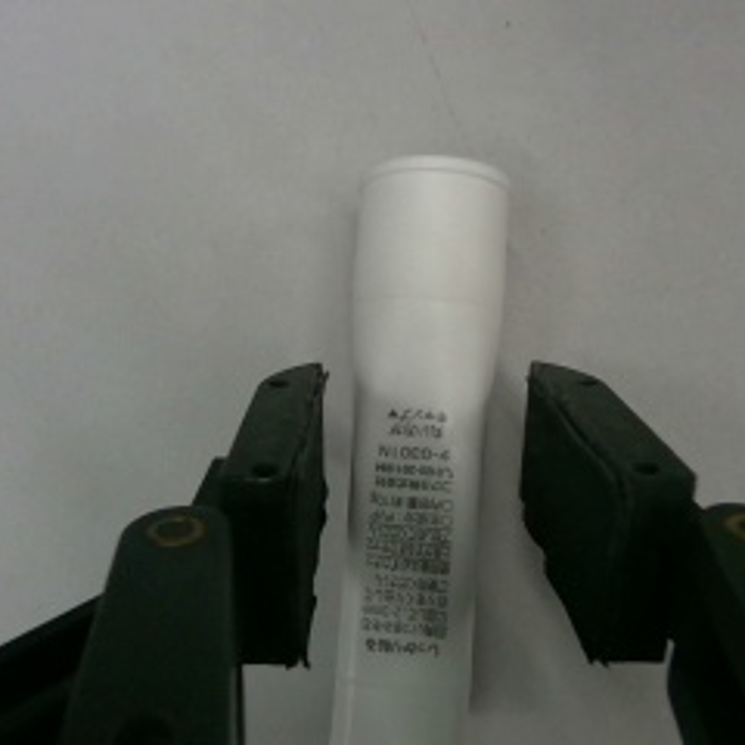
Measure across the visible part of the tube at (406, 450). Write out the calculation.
Real size ≈ 1.8 cm
Endpoints: (354, 448), (478, 454)
Apparent size = √((478 - 354)² + (454 - 448)²) = 124 px
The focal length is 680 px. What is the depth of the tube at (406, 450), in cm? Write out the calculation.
Depth = focal length × real size / apparent size = 680 × 1.8 / 124 = 9.9 cm
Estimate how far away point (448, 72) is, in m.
0.12
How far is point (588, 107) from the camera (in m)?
0.12
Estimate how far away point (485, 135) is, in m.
0.12
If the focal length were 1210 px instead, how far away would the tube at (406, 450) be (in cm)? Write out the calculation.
Depth = focal length × real size / apparent size = 1210 × 1.8 / 124 = 17.6 cm
